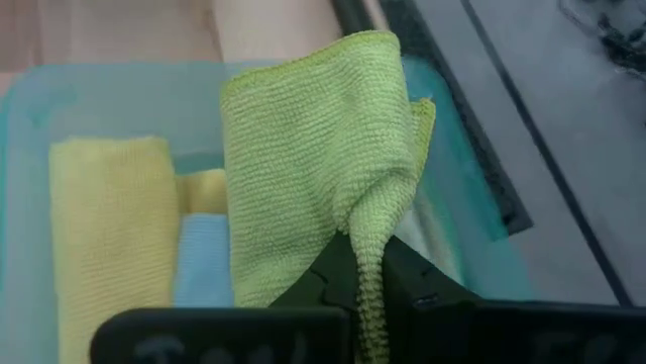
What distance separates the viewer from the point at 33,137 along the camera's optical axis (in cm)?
17.5

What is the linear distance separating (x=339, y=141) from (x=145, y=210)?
8.8 centimetres

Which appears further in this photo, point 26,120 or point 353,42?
point 26,120

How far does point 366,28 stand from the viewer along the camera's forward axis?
0.265 metres

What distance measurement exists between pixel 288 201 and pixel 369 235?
0.032 metres

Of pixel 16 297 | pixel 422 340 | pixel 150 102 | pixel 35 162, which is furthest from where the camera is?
pixel 150 102

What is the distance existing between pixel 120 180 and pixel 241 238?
64mm

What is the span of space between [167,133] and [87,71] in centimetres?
6.2

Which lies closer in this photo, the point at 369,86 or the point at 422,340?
the point at 422,340

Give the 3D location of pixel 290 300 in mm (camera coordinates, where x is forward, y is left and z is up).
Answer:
(61, 6, -21)

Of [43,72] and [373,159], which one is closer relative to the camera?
[373,159]

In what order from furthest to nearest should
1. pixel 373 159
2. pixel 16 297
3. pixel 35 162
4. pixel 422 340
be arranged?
pixel 35 162 → pixel 16 297 → pixel 373 159 → pixel 422 340

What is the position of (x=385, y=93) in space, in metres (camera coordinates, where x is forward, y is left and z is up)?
(0.105, -0.019, 0.029)

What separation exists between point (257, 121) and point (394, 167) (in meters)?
0.048

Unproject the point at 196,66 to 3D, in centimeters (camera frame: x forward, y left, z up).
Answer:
(22.0, 8.6, 8.0)

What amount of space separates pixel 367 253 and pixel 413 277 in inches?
0.74

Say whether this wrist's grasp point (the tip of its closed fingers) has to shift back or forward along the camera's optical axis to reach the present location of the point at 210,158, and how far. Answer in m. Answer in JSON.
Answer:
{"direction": "forward", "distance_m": 0.089}

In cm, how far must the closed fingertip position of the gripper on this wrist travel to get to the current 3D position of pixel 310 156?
3.2

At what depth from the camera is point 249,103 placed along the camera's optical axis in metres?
0.112

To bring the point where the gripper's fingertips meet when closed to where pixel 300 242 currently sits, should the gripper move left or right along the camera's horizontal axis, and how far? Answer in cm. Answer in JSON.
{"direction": "left", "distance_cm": 1.9}

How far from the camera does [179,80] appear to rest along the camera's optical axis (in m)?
0.213

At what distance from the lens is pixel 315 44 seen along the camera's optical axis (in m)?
0.257

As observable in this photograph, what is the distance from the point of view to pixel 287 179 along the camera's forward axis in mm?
109

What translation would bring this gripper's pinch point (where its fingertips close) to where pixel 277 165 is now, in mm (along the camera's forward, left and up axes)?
(1, 26, 25)

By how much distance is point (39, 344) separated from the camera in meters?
0.144

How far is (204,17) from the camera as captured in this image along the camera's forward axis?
237 millimetres

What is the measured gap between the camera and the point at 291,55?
9.69 inches
